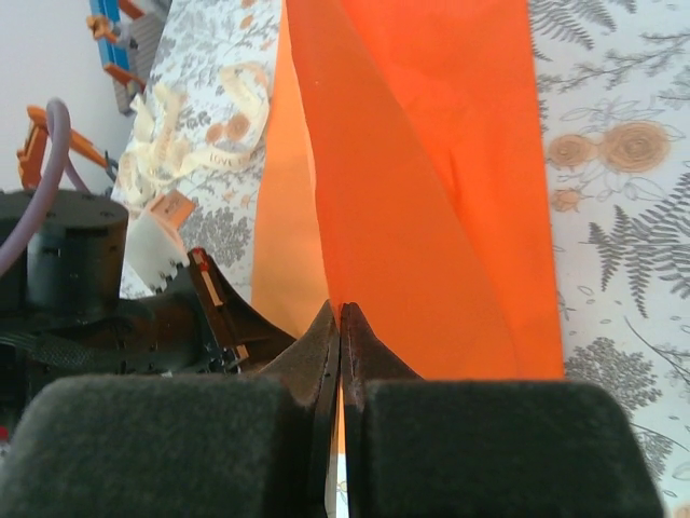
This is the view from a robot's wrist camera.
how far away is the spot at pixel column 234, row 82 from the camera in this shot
about 21.3 inches
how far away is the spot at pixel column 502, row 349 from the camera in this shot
about 11.2 inches
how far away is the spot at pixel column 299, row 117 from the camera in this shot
about 18.1 inches
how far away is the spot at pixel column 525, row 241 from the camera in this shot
about 12.4 inches
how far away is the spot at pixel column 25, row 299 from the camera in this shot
about 8.4 inches
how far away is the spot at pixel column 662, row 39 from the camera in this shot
about 12.1 inches
